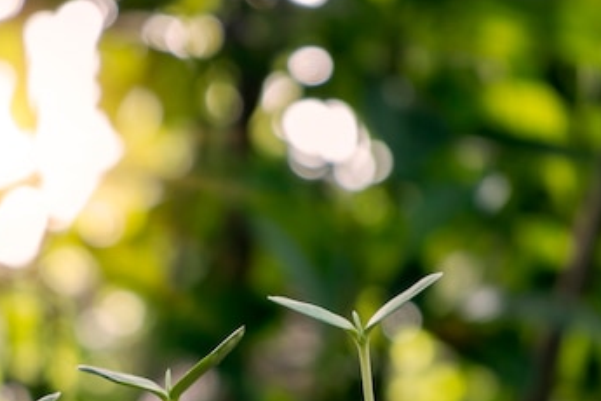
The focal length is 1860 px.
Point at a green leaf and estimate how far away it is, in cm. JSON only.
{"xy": [128, 380], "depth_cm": 49.5}
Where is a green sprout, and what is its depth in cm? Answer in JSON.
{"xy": [363, 365], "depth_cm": 50.9}
